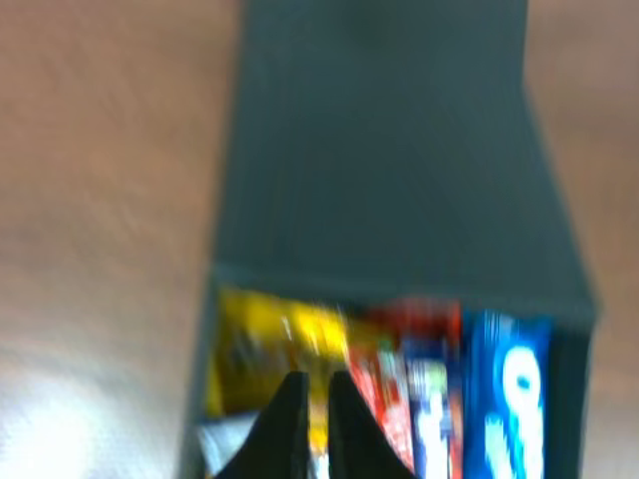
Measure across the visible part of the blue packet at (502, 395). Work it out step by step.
Actual size ≈ 4.0 cm
Edge pixels: (465, 394), (545, 398)
Size in pixels = √((545 - 465)² + (398 - 394)²) = 80 px
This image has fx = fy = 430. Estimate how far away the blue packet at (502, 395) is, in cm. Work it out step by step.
Distance = focal length × actual size / size in pixels = 430 × 4.0 / 80 = 21.5 cm
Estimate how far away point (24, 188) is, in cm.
23.1
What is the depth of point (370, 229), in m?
0.205
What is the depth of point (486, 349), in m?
0.228
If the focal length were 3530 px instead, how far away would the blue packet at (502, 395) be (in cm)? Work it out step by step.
Distance = focal length × actual size / size in pixels = 3530 × 4.0 / 80 = 176.5 cm
